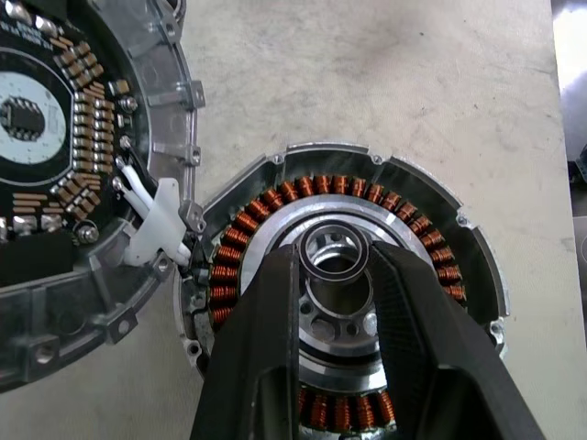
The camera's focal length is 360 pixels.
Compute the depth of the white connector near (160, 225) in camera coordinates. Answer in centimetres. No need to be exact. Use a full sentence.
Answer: Along the camera's viewing axis, the white connector near (160, 225) is 9 cm out.
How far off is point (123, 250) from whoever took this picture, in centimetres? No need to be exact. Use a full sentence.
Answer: Relative to the camera, point (123, 250) sits at a depth of 8 cm.
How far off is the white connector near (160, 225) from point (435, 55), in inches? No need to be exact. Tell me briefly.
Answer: Straight-line distance, point (435, 55) to the white connector near (160, 225): 7 in.
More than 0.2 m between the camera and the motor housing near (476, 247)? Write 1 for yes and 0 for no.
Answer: 0
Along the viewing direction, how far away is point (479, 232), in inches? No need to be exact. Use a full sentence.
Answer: Point (479, 232) lies at roughly 4 in from the camera.
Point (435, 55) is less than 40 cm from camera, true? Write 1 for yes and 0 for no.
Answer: 1
